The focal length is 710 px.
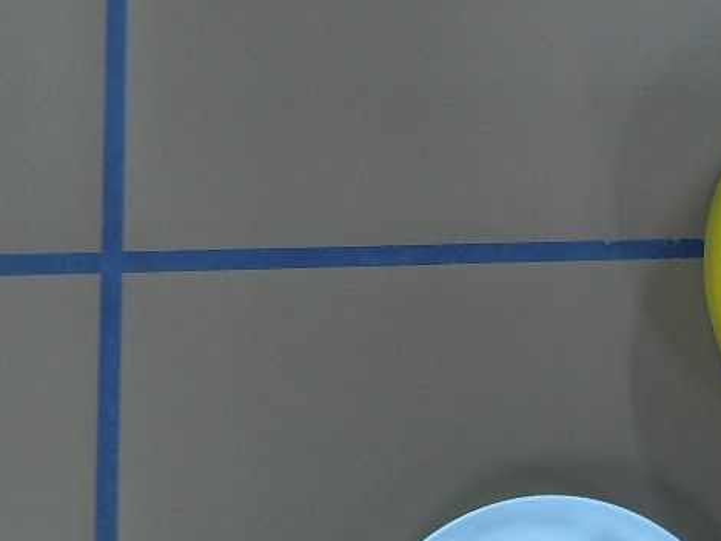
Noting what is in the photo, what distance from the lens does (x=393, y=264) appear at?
0.34 m

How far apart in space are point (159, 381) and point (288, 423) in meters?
0.06

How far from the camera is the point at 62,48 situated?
1.141 feet

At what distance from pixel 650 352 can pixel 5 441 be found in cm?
30.2

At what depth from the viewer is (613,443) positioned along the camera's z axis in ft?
1.09

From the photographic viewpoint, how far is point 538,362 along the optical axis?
1.100ft

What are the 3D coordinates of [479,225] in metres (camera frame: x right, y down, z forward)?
(0.057, -0.021, 0.341)

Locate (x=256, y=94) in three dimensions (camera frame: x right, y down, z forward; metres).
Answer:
(-0.050, -0.084, 0.346)

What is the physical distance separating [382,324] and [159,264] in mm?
108

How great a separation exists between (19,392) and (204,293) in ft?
0.31

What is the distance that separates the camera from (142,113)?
1.133 ft

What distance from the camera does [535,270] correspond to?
0.34 m

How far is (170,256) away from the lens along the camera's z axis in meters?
0.34

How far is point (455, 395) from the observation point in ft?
1.10

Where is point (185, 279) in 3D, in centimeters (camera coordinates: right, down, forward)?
(-8.2, 0.4, 33.9)

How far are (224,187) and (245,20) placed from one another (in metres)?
0.08

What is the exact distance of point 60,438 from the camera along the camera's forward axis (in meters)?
0.33

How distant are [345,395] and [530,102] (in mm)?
167
